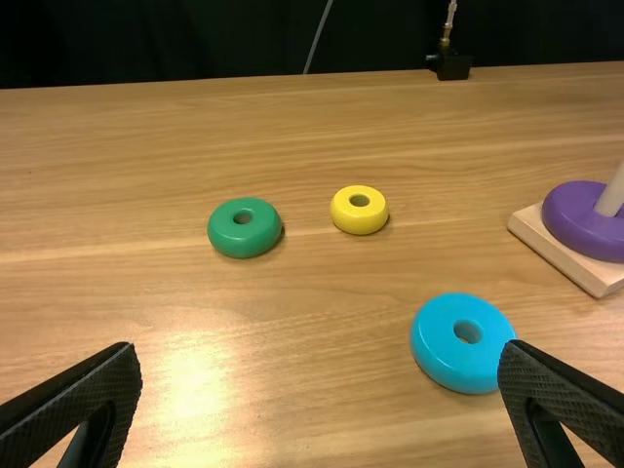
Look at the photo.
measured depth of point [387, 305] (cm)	26
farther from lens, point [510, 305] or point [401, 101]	point [401, 101]
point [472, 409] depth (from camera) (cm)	21
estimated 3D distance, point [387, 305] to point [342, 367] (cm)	6
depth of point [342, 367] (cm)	23
